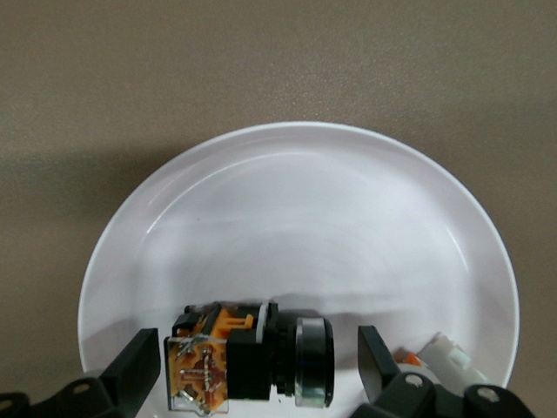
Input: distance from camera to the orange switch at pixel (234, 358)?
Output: 0.130 m, roughly.
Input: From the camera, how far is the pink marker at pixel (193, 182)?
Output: I can't tell, because I don't see any pink marker.
